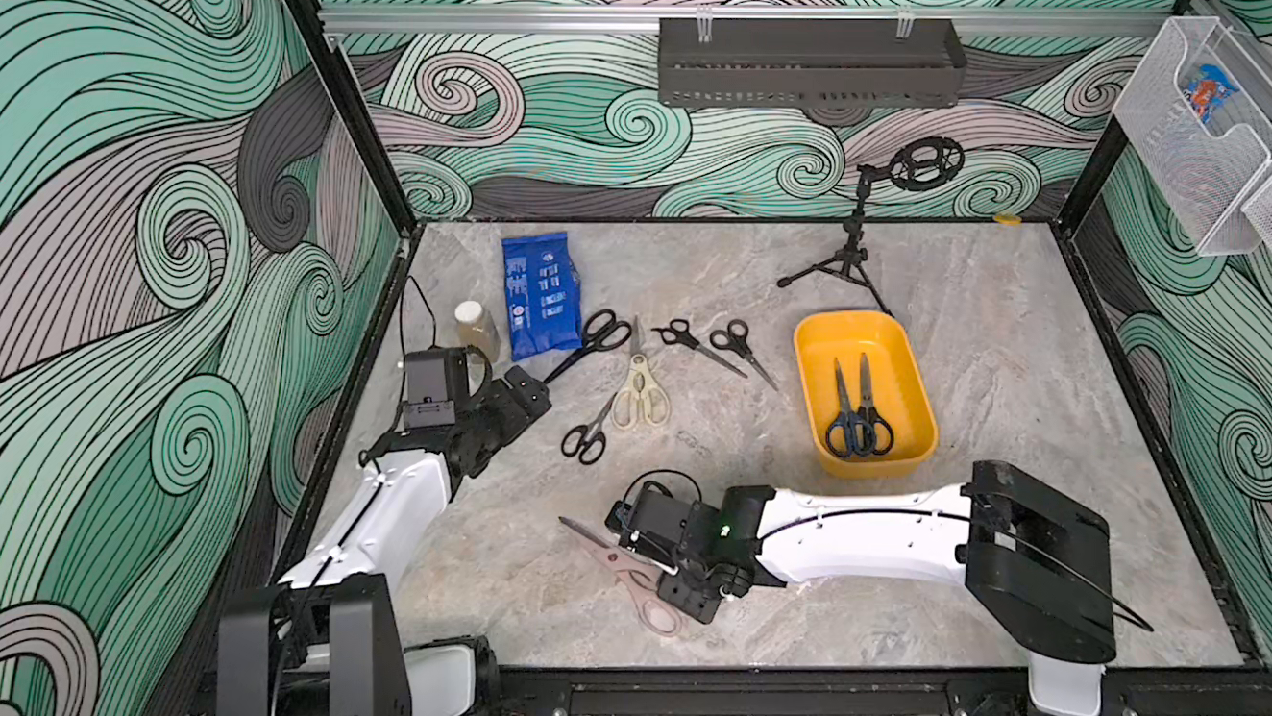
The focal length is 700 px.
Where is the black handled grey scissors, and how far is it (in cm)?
(588, 443), 95.9 cm
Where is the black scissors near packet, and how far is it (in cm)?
(601, 332), 107.9 cm
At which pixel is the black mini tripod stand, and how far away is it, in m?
(915, 164), 0.953 m
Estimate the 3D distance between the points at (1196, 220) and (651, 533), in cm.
74.2
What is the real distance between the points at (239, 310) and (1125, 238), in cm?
127.5
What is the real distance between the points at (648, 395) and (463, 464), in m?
0.38
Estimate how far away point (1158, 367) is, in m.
1.05
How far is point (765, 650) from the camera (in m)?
0.80
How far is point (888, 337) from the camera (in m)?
1.02
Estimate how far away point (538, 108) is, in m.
1.11
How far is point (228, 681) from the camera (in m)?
0.41
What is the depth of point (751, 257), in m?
1.19
